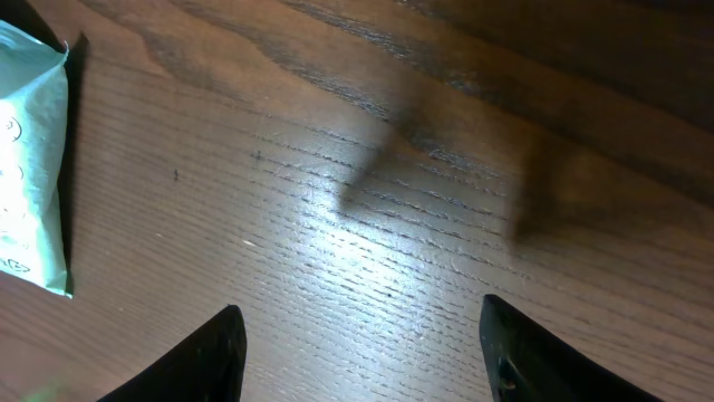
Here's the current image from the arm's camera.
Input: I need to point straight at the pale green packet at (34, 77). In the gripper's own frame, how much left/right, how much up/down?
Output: left 11.1 centimetres; up 5.8 centimetres
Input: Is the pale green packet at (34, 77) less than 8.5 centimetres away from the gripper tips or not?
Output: no
